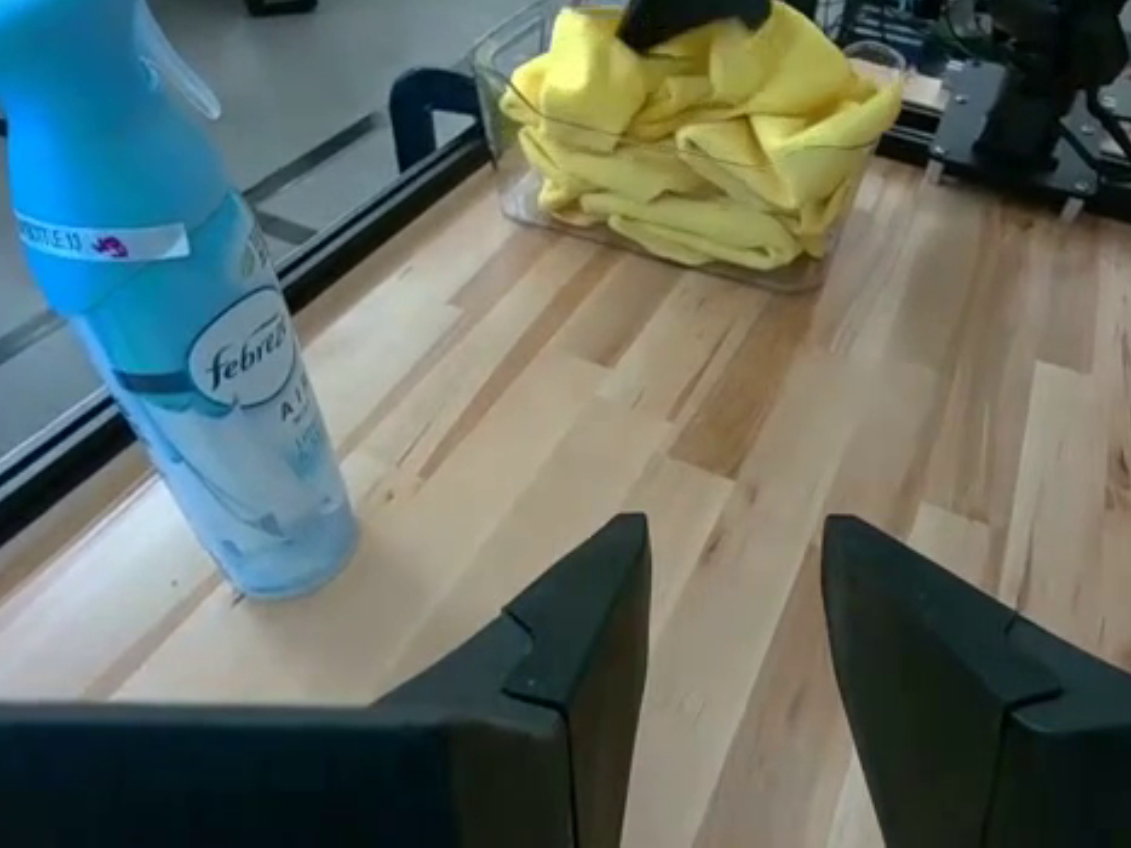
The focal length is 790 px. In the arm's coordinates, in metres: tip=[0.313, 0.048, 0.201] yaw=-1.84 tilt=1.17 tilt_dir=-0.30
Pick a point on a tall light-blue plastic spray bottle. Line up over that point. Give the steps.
Tall light-blue plastic spray bottle: pixel (144, 245)
Where the gripper would land: below the picture
Offset right in the picture ≈ -0.150 m
Offset up in the picture ≈ 0.116 m
Picture right, in the arm's axes = (cos(yaw), sin(yaw)) = (cos(-1.84), sin(-1.84)) = (-0.266, -0.964)
Picture up, in the arm's axes = (-sin(yaw), cos(yaw)) = (0.964, -0.266)
Move = offset right × picture right + offset up × picture up = -0.150 × (-0.266, -0.964) + 0.116 × (0.964, -0.266) = (0.152, 0.114) m
Target = tip + move = (0.313, 0.048) + (0.152, 0.114) = (0.465, 0.162) m
Distance to move = √(0.152² + 0.114²) = 0.190 m
Lined up before the move (within 0.02 m)? 0.190 ≥ 0.02, so no
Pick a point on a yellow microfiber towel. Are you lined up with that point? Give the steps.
Yellow microfiber towel: pixel (698, 144)
Where the gripper would land: below the picture
Offset right in the picture ≈ 0.012 m
Offset up in the picture ≈ 0.379 m
Picture right, in the arm's axes = (cos(yaw), sin(yaw)) = (cos(-1.84), sin(-1.84)) = (-0.266, -0.964)
Picture up, in the arm's axes = (-sin(yaw), cos(yaw)) = (0.964, -0.266)
Move = offset right × picture right + offset up × picture up = 0.012 × (-0.266, -0.964) + 0.379 × (0.964, -0.266) = (0.362, -0.112) m
Target = tip + move = (0.313, 0.048) + (0.362, -0.112) = (0.675, -0.064) m
Distance to move = √(0.362² + (-0.112)²) = 0.379 m
Lined up (within 0.02 m)? 0.379 ≥ 0.02, so no
